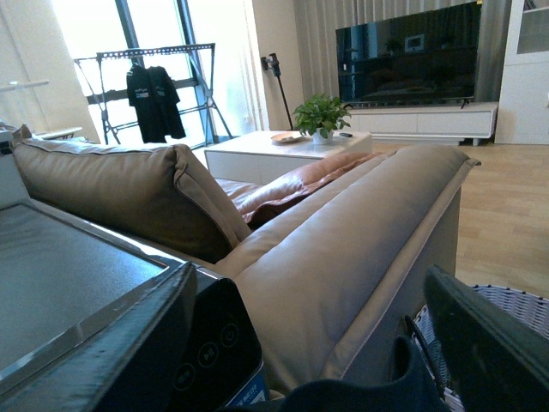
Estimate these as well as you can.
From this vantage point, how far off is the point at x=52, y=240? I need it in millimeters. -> 420 mm
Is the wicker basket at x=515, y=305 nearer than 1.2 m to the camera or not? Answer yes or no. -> Yes
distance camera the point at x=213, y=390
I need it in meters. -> 0.260 m
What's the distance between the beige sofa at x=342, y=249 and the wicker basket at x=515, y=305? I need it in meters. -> 0.620 m
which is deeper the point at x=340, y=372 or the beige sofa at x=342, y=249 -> The beige sofa at x=342, y=249
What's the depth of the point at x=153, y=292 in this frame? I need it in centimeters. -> 8.1 cm
